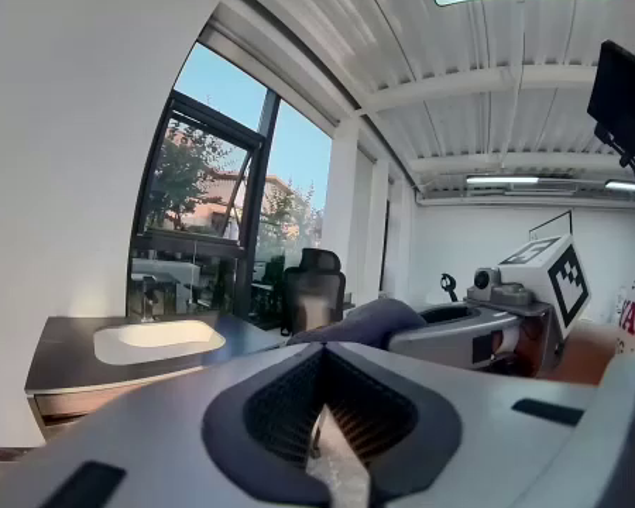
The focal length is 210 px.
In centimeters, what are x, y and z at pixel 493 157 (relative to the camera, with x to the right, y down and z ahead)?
(281.4, -151.1, 262.2)

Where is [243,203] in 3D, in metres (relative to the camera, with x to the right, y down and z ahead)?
(-0.582, -0.389, 1.596)

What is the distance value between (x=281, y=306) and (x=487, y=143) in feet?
11.971

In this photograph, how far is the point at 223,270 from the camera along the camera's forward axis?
1.575 metres

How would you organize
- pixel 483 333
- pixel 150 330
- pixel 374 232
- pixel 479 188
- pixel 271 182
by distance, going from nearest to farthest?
pixel 483 333, pixel 150 330, pixel 271 182, pixel 374 232, pixel 479 188

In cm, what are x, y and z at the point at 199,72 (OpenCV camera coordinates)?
(-87.3, -130.7, 113.6)

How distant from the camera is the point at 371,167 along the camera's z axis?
3.016 meters

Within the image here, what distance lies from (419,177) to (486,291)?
14.306 feet

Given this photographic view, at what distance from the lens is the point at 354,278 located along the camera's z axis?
2871 millimetres

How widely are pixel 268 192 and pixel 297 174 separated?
0.420m

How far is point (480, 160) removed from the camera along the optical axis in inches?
107.94

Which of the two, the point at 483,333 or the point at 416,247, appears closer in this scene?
the point at 483,333

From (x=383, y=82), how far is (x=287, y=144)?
1.309 meters

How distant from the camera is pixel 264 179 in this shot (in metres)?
1.598

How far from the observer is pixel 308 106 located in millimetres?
1848

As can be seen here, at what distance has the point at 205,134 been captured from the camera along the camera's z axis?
4.166 ft

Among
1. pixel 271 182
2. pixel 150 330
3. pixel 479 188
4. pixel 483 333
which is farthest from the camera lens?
pixel 479 188

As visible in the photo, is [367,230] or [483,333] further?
[367,230]

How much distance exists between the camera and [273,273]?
6.429 ft

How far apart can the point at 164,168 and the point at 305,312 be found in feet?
4.314

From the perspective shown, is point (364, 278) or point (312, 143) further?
point (364, 278)

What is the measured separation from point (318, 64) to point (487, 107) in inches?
80.62

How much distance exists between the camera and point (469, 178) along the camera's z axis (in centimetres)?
302.7
